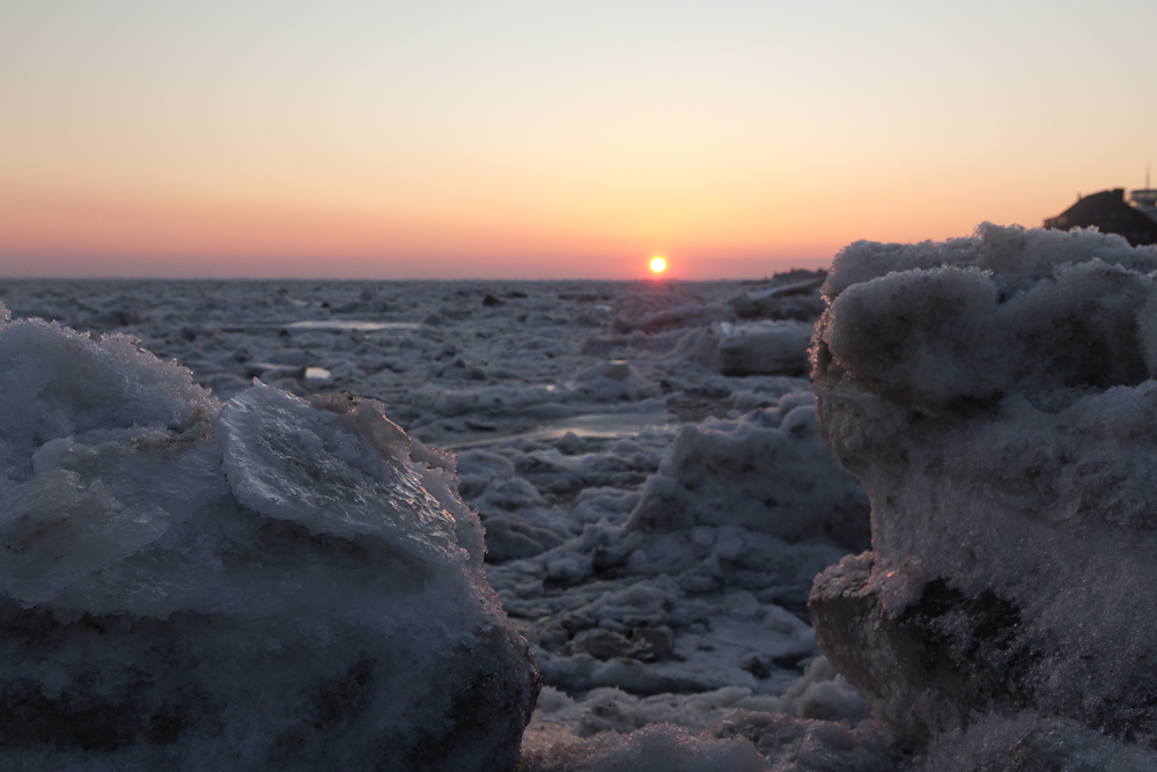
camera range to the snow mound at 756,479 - 3.66 m.
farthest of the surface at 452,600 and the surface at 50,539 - The surface at 452,600.
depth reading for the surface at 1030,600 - 1.77 m.
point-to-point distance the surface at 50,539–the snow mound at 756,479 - 2.62 m.
